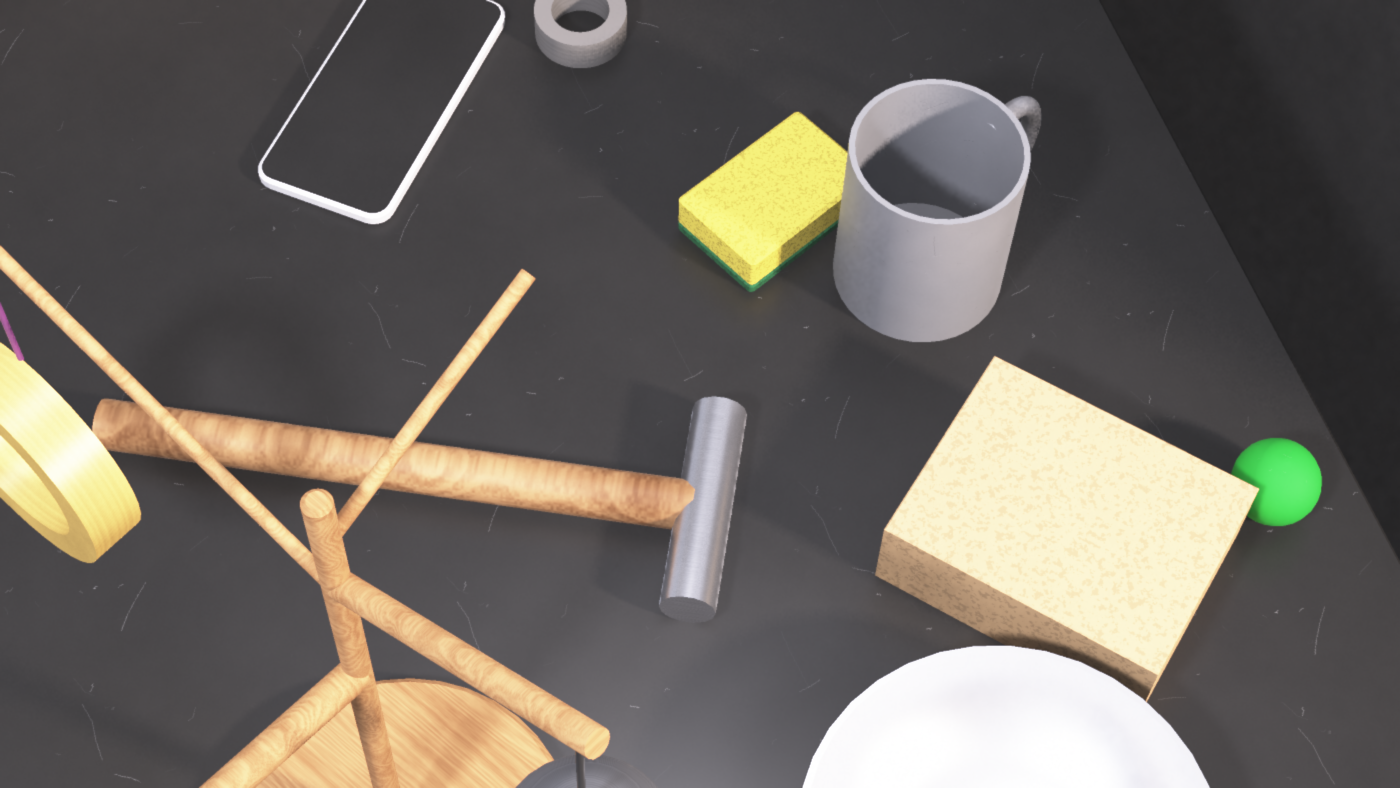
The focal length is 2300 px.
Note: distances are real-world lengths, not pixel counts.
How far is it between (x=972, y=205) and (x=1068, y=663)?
10.92 inches

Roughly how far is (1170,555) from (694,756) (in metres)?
0.24

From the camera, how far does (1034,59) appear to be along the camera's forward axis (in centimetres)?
127.5

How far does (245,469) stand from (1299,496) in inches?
19.95

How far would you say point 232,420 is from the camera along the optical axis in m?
1.11

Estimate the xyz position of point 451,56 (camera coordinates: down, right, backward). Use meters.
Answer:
(-0.184, -0.136, -1.255)

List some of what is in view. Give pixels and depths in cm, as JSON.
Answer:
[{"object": "sponge", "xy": [768, 202], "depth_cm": 118.6}, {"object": "phone", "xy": [380, 104], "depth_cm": 123.7}]

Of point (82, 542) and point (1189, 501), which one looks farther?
point (1189, 501)

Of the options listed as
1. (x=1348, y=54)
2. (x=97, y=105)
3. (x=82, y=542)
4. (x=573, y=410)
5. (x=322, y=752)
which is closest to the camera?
(x=82, y=542)

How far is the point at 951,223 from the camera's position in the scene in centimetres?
108.8

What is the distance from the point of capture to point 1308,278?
160.3cm

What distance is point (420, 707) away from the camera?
1050 mm

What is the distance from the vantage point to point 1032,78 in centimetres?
126.8

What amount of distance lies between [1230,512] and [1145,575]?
0.179ft

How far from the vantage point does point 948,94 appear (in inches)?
44.81

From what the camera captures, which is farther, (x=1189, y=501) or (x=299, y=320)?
(x=299, y=320)

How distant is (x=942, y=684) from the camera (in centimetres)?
104.1

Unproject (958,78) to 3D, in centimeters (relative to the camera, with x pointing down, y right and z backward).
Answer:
(-17.4, 14.2, -126.7)
